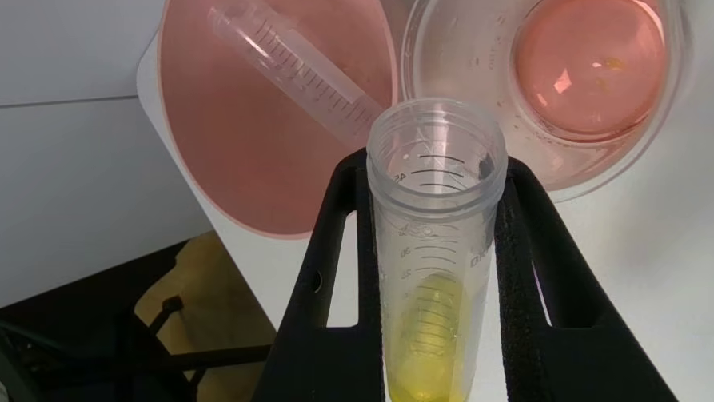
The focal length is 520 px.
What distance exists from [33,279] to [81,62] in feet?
1.307

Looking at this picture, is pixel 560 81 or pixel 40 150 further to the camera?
pixel 40 150

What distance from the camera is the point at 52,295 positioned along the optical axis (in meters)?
0.960

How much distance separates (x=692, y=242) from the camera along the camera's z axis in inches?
8.82

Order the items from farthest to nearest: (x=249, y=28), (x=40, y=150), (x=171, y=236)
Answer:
(x=171, y=236), (x=40, y=150), (x=249, y=28)

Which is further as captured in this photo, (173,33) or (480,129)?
(173,33)

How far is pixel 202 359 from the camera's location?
1.088 meters

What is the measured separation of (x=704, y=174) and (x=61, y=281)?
0.754m

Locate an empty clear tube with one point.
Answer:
(296, 76)

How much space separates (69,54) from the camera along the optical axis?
0.357m

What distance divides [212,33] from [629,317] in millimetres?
265

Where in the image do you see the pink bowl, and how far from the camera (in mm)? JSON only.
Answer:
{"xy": [233, 144], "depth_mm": 303}

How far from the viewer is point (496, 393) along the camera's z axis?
0.988ft

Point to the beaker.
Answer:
[464, 31]

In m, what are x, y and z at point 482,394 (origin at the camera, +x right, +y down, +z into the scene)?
(0.075, 0.116, 0.306)

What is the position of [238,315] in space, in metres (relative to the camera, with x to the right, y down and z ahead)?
(-0.378, 0.368, 1.698)

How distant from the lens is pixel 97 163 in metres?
0.503

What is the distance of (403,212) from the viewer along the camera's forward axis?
0.111 metres

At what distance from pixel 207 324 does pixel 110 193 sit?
133.3 centimetres

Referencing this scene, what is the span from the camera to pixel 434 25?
0.554 feet
